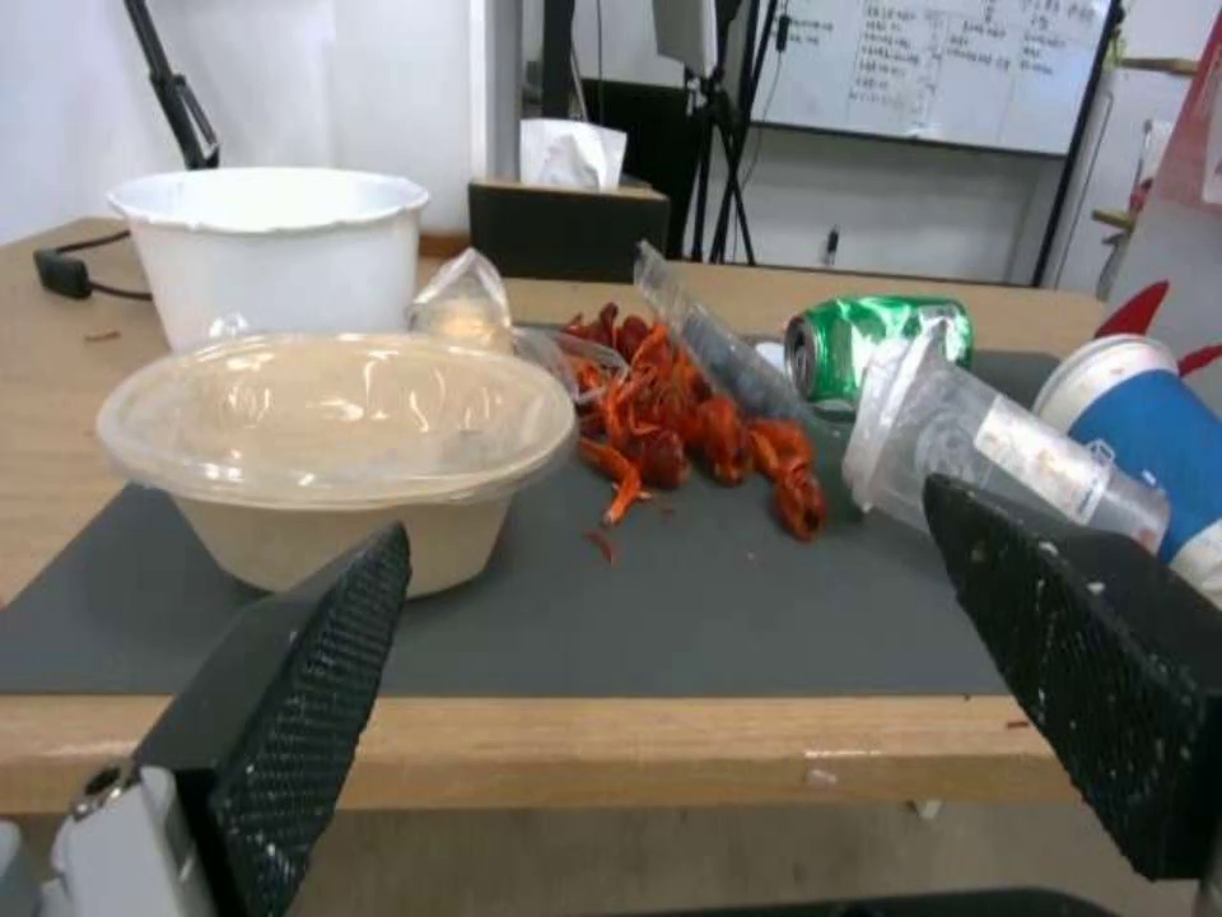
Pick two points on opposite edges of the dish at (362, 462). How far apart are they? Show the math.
Physical size: about 17.5 cm
Edge pixels: (103, 448), (543, 472)
Apparent size = sqrt((543 - 103)^2 + (472 - 448)^2) = 441 px
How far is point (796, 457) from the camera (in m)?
0.39
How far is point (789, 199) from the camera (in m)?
2.77
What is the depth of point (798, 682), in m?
0.28
